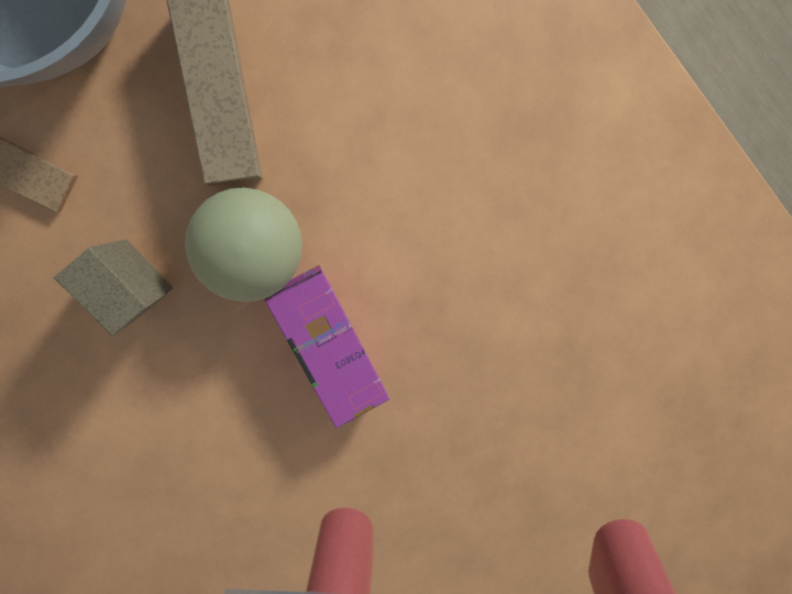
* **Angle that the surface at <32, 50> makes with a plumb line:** 90 deg
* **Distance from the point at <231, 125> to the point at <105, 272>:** 0.105 meters
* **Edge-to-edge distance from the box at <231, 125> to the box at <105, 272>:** 0.062 meters
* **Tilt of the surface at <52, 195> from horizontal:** 0 deg
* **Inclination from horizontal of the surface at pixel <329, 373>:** 0 deg
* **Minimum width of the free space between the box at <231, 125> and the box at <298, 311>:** 0.065 meters
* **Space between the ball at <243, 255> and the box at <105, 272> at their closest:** 0.023 meters
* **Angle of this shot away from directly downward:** 13 deg
